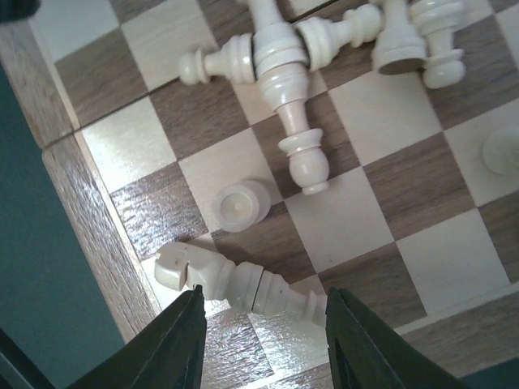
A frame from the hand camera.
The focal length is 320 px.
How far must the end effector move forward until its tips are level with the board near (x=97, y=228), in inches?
Approx. 1.4 in.
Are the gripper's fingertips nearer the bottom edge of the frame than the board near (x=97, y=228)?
Yes.
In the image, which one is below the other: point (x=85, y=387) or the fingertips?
In the image, point (x=85, y=387) is below the fingertips.
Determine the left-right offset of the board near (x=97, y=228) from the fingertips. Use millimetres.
Approximately 66 mm to the left.
